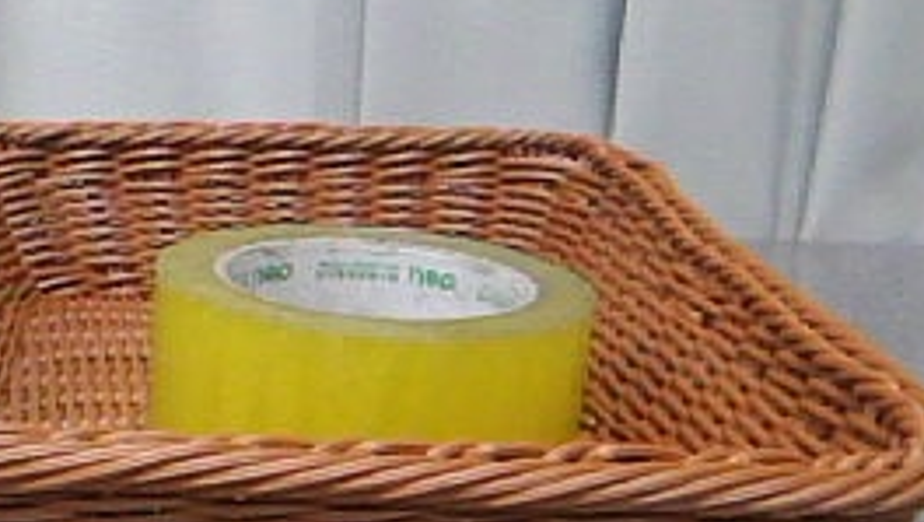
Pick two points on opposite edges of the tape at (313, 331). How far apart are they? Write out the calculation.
Actual size ≈ 10.3 cm
Edge pixels: (155, 325), (586, 339)
Size in the image = √((586 − 155)² + (339 − 325)²) = 431 px
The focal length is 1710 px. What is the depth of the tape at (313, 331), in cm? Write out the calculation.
Depth = focal length × actual size ÷ size in the image = 1710 × 10.3 ÷ 431 = 40.9 cm
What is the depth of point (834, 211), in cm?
80.6
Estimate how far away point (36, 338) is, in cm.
56.2
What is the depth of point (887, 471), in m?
0.315
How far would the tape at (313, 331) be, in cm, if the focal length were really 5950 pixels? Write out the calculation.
Depth = focal length × actual size ÷ size in the image = 5950 × 10.3 ÷ 431 = 142.2 cm
